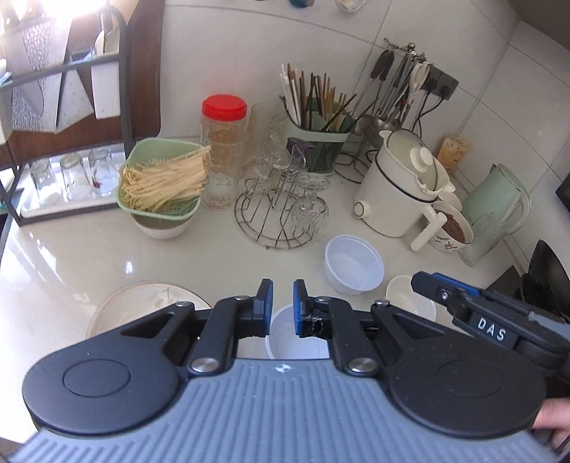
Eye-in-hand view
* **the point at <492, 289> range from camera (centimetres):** 56.8
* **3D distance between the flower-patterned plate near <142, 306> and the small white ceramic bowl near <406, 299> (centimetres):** 46.6
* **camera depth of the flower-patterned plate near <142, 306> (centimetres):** 33.1
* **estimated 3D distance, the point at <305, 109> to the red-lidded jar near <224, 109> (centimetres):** 16.4
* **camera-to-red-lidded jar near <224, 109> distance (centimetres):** 46.3
